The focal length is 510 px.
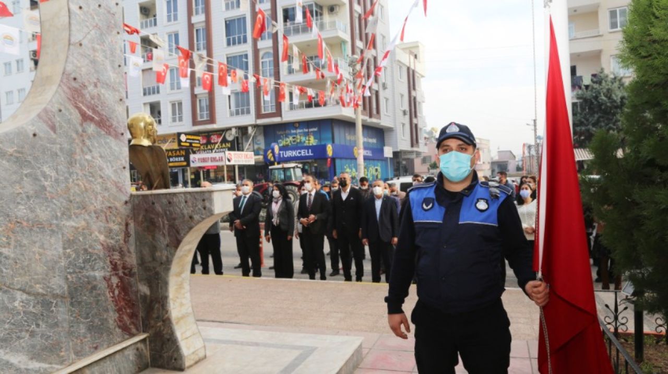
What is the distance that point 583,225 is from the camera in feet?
7.74

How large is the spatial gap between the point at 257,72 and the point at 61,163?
1289 inches

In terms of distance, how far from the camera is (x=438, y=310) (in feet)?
9.11

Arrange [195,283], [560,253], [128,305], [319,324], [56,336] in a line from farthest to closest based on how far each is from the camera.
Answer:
[195,283], [319,324], [128,305], [56,336], [560,253]

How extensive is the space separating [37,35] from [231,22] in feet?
97.0

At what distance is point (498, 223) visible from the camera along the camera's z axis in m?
2.77

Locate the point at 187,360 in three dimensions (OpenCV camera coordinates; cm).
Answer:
(-118, 140, 410)

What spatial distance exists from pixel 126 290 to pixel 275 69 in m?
31.8

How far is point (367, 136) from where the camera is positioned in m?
40.5

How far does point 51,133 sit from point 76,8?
930 millimetres

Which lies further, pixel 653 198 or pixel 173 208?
pixel 173 208

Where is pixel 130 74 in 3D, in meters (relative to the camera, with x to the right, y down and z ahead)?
(-4.76, -2.63, 11.88)

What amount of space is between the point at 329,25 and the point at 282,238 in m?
28.0

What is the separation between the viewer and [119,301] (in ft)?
12.5

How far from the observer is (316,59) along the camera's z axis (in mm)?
35031

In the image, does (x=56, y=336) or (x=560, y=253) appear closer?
(x=560, y=253)

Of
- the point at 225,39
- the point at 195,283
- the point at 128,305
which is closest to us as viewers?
the point at 128,305

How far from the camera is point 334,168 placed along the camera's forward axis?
116 ft

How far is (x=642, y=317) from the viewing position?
12.2 feet

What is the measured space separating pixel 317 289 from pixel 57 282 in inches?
193

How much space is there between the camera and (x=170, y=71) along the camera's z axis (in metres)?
37.5

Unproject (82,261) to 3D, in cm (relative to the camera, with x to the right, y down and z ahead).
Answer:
(-172, 51, 349)

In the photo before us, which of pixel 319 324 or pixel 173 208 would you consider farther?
pixel 319 324
